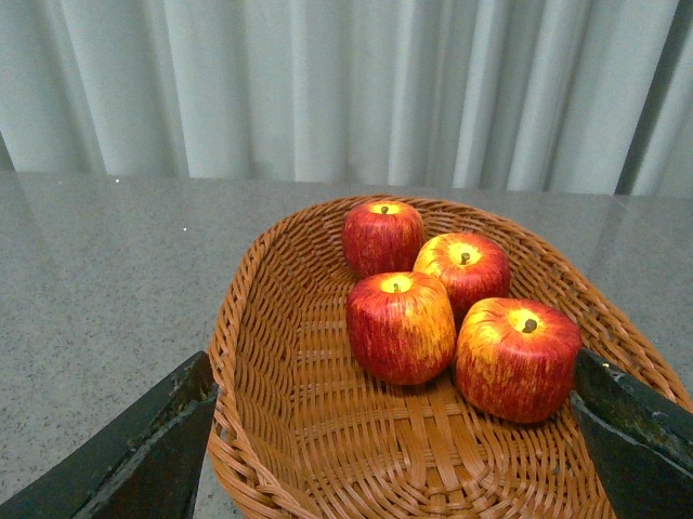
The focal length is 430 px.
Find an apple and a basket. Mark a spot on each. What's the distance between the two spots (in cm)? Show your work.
Apple: at (401, 323), depth ≈ 24.8 cm
Basket: at (314, 438), depth ≈ 24.3 cm
Offset across the image ≈ 8.1 cm
Depth offset = 24.8 - 24.3 = 0.5 cm
Distance = √(offset across the image² + depth offset²) = √(8.1² + 0.5²) = 8.1 cm
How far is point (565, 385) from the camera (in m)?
0.229
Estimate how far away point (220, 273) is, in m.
0.422
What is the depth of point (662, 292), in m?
0.405
